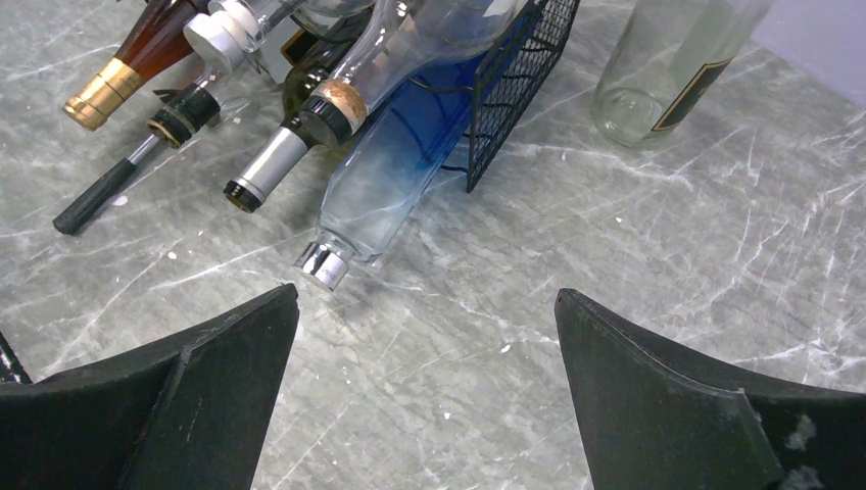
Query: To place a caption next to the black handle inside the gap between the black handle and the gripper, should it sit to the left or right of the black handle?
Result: right
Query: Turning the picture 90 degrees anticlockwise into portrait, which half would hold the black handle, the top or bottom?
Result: bottom
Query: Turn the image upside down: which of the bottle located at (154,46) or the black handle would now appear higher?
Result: the black handle
